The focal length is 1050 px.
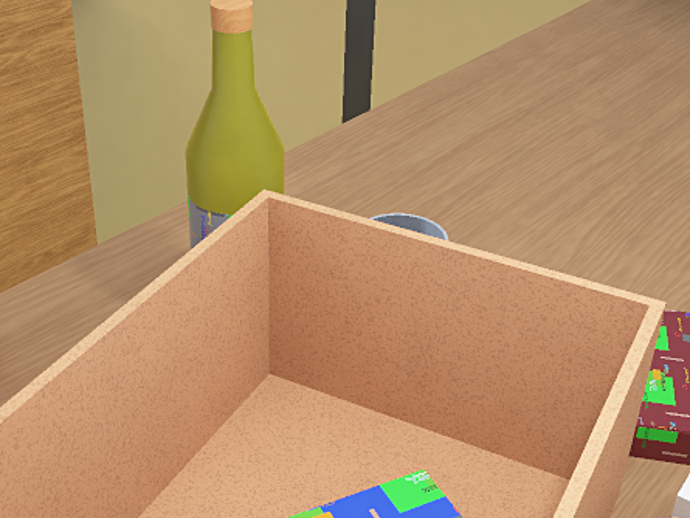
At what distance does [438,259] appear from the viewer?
0.735 meters

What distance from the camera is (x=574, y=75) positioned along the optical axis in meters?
1.439

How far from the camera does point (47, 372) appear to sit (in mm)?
597

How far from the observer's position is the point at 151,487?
73.5 cm

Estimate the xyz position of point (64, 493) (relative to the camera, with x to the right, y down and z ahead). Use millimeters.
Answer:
(-170, 143, 636)

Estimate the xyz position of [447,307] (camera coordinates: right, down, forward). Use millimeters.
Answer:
(73, 35, 751)

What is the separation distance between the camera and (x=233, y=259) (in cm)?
75.4

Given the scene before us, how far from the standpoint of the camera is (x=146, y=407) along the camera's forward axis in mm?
698

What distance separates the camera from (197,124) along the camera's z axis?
2.581 feet

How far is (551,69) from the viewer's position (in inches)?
57.28

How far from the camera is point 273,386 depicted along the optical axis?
85.4 cm
